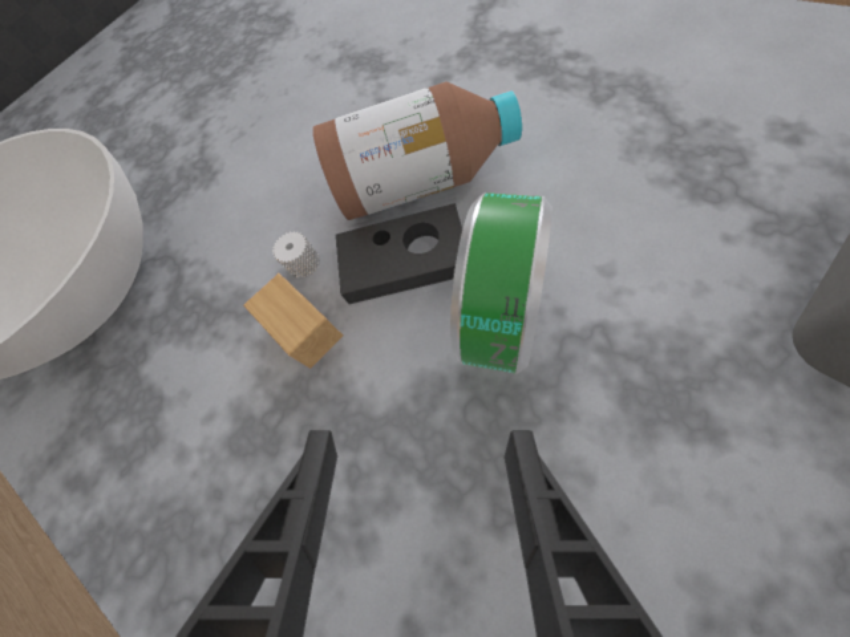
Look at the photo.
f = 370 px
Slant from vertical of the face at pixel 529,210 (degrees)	70
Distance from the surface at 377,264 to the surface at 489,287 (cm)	10.9
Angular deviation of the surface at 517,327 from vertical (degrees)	39
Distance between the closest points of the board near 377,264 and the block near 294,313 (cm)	1.7
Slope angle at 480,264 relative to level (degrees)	20
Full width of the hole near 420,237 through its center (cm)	2.4
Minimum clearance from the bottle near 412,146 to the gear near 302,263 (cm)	3.0
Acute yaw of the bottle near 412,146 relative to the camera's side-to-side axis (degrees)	14
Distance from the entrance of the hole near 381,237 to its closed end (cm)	1.3
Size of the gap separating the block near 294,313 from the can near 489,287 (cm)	7.8
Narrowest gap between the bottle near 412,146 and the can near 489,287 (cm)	4.8
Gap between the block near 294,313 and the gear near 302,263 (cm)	1.2
